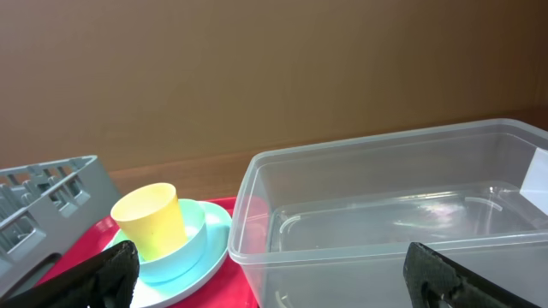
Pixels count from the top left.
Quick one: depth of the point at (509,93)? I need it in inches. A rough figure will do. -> 22 in
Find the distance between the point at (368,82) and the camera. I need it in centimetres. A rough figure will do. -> 56 cm
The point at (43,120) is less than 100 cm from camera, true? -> Yes
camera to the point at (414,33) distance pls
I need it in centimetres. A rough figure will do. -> 52 cm
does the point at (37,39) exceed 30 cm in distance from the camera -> Yes
